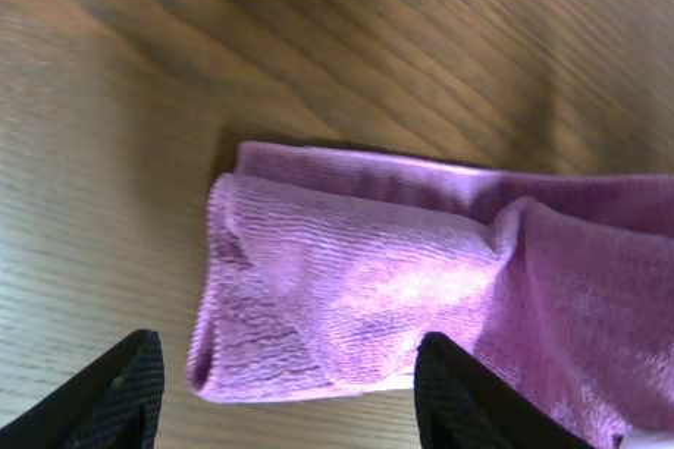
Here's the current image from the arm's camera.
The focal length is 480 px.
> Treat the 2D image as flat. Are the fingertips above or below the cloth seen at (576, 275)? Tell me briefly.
In the 2D image, the fingertips are below the cloth seen at (576, 275).
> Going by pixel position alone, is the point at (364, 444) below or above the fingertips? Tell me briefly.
In the frame, the point at (364, 444) is below the fingertips.
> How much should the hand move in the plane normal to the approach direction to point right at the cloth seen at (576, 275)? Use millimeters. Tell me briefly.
Go 115 millimetres right and 41 millimetres down.
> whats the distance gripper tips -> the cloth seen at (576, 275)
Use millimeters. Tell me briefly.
146 millimetres in a straight line.
